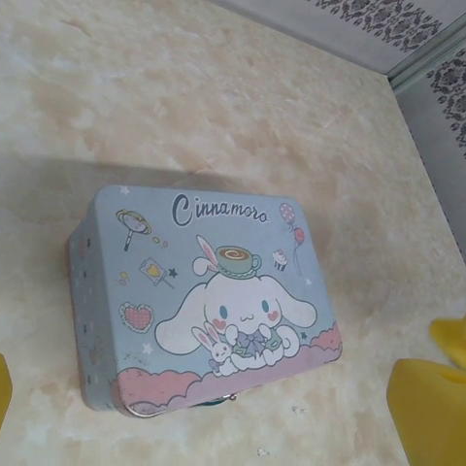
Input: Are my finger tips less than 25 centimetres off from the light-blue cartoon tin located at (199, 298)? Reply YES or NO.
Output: YES
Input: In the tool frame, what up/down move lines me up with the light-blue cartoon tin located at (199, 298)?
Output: down by 6.2 centimetres
